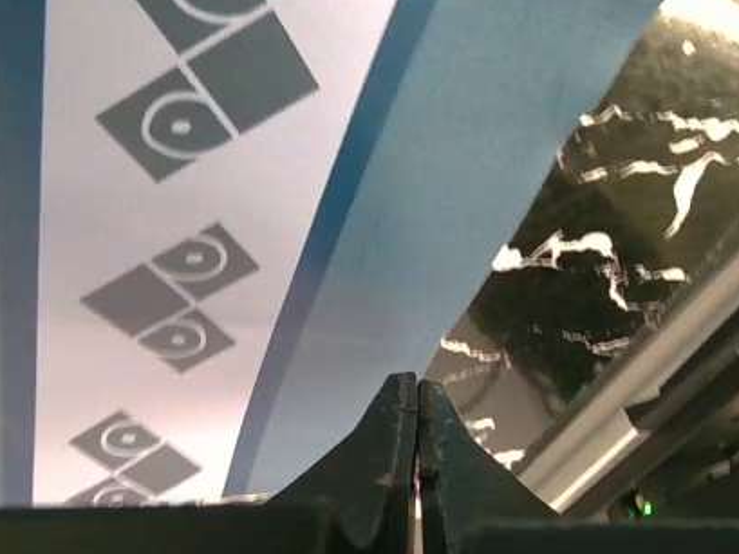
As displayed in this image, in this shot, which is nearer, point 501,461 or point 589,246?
point 589,246

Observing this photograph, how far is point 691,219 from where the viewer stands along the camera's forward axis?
6.42 inches

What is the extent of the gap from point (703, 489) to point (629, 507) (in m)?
0.029

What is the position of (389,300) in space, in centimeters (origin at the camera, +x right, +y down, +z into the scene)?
(0.5, 0.5, 15.4)

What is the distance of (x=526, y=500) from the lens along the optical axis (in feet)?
0.276

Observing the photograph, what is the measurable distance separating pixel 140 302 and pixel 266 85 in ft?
0.168

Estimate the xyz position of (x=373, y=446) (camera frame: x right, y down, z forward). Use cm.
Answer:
(0.1, 2.5, 10.4)

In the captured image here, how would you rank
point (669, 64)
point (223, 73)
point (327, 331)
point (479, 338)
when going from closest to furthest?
point (223, 73) → point (669, 64) → point (327, 331) → point (479, 338)

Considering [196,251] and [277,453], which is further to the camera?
[277,453]

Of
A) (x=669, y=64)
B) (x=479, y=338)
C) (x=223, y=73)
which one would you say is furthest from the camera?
(x=479, y=338)

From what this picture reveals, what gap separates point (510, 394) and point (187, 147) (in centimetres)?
12.7

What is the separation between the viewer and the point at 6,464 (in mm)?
163

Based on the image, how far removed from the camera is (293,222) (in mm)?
131

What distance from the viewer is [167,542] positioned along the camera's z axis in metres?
0.034

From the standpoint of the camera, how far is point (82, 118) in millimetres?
106

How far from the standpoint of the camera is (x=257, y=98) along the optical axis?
11.0 cm

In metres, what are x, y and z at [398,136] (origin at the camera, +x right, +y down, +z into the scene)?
(0.005, -0.024, 0.122)

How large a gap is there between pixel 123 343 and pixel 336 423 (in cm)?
6.4

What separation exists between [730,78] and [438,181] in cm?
6.1

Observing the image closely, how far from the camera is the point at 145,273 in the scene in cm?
13.1

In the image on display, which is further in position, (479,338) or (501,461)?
(501,461)

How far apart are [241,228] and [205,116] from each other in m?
0.024

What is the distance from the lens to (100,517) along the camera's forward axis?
0.035 metres
